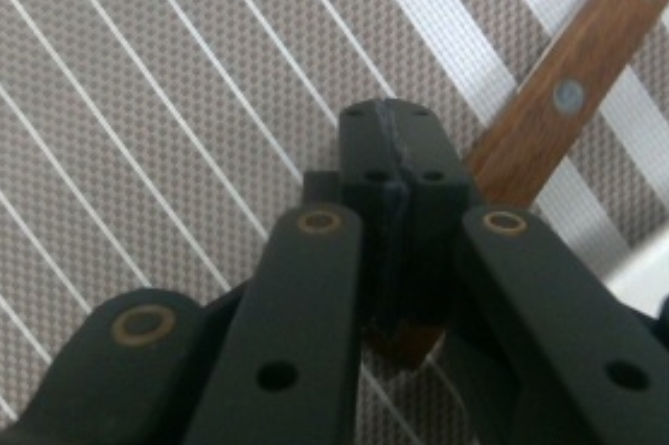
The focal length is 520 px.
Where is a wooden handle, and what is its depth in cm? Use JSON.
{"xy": [571, 75], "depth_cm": 9.2}
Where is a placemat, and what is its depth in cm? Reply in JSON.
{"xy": [78, 87], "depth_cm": 10.3}
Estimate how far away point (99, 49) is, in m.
0.103
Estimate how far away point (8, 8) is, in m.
0.101
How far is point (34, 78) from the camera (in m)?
0.102
